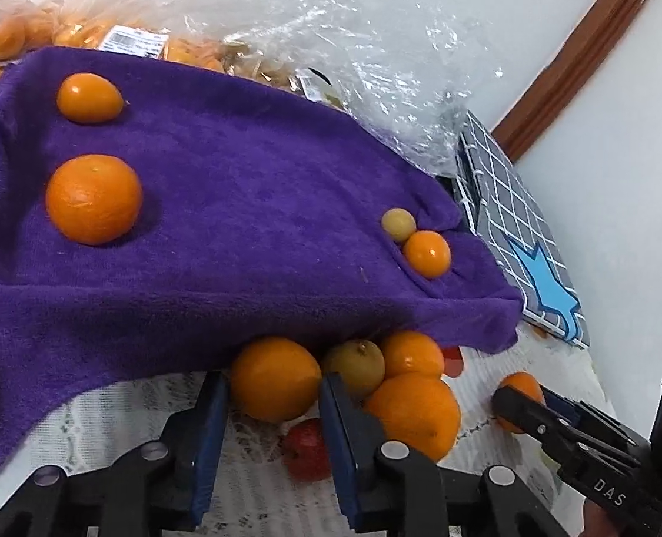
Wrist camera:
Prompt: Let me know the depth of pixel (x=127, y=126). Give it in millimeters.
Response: 191 millimeters

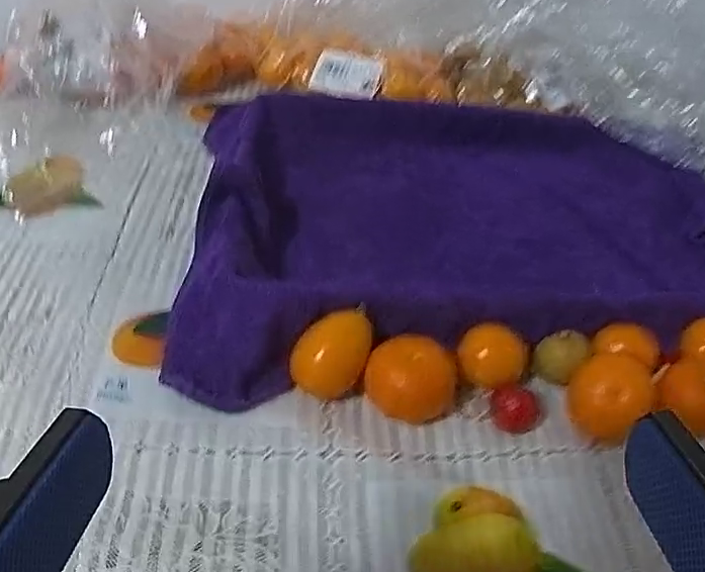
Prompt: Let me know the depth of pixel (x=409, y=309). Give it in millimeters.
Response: 291 millimeters

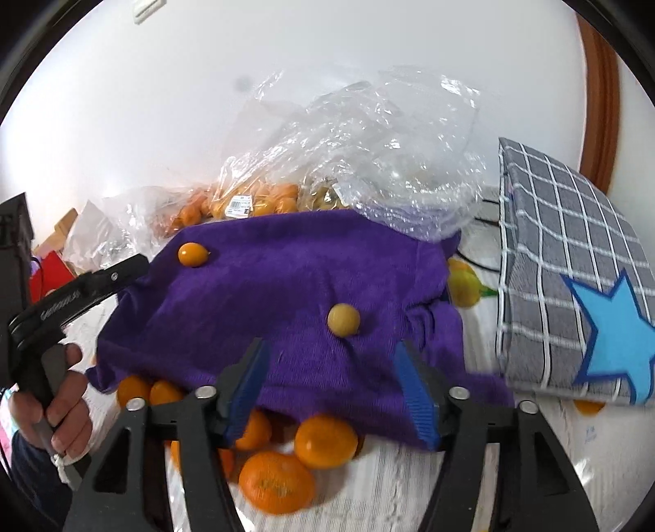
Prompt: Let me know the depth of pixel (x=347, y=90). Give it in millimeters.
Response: 305 millimeters

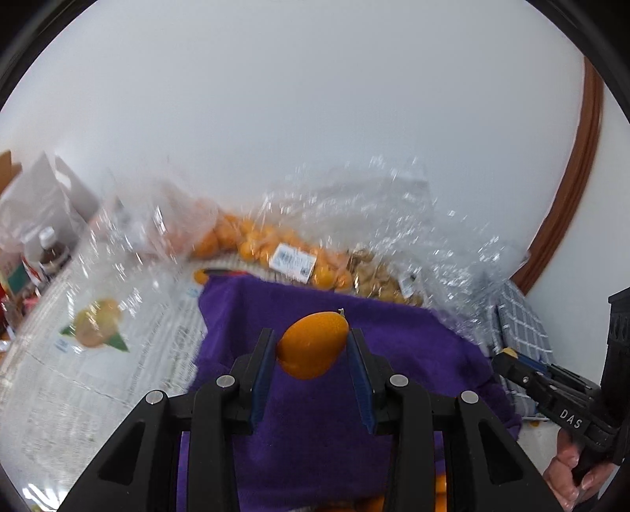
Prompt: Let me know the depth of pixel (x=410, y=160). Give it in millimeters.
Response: 360 millimeters

